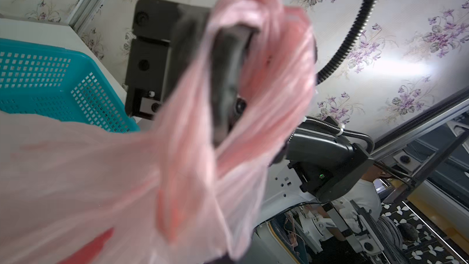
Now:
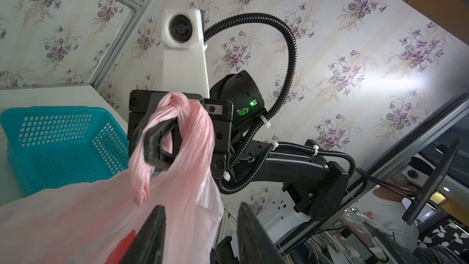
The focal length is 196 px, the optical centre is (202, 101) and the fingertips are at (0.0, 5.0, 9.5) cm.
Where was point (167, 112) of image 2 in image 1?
[251, 8]
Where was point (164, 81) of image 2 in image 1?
out of view
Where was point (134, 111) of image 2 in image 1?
[141, 36]
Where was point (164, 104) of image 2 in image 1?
out of view
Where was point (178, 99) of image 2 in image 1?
out of view
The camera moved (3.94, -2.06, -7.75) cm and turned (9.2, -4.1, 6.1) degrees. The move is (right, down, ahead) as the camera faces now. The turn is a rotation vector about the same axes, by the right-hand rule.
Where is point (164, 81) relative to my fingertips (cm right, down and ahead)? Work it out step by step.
Same point in image 1: out of view, so can't triangulate
Estimated depth ≈ 19.5 cm
Right of the camera = (x − centre x) × depth / focal length = (164 − 202) × 19.5 / 196 = -3.8 cm
Down from the camera = (y − centre y) × depth / focal length = (81 − 101) × 19.5 / 196 = -2.0 cm
From the fingertips = (right, down, depth) − fingertips = (-3.8, -2.0, 19.5) − (0.0, 5.0, 9.5) = (-3.8, -7.0, 10.0) cm
Between the fingers? no
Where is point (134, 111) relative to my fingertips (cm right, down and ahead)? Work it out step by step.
Same point in image 1: (141, 36)
Lens distortion: small, but non-square pixels can throw off triangulation
Estimated depth ≈ 18.6 cm
Right of the camera = (x − centre x) × depth / focal length = (134 − 202) × 18.6 / 196 = -6.5 cm
Down from the camera = (y − centre y) × depth / focal length = (111 − 101) × 18.6 / 196 = 0.9 cm
From the fingertips = (right, down, depth) − fingertips = (-6.5, 0.9, 18.6) − (0.0, 5.0, 9.5) = (-6.5, -4.1, 9.1) cm
Between the fingers? no
